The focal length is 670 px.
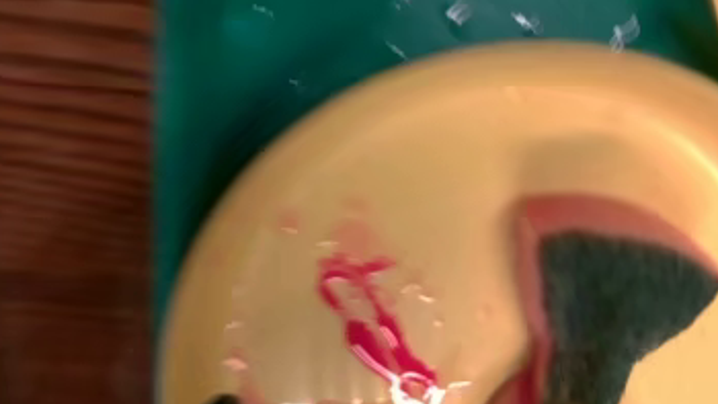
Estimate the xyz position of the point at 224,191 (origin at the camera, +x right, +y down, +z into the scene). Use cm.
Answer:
(-3.5, -0.3, 17.6)

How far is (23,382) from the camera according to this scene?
193 millimetres

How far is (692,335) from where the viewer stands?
18.4 centimetres

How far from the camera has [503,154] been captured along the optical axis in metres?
0.172

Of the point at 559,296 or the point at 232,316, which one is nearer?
the point at 559,296

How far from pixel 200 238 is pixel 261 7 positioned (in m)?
0.061

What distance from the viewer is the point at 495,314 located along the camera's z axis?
18.4cm

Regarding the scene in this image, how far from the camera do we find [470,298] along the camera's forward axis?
0.600 feet

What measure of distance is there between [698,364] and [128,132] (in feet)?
0.560

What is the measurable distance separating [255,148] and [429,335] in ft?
0.229

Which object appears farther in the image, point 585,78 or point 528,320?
point 528,320

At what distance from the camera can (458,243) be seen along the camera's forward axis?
0.179 meters

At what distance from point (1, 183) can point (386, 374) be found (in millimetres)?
115

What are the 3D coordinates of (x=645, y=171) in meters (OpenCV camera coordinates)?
(0.076, -0.008, 0.173)

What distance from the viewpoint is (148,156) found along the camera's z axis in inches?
6.99

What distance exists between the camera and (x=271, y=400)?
19.0cm

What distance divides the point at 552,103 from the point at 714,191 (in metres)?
0.051

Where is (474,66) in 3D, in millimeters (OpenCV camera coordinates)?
(29, -34, 166)

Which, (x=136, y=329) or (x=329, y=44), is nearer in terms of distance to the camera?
(x=329, y=44)

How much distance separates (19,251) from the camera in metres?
0.184

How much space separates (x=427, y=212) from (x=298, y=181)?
3.5 cm
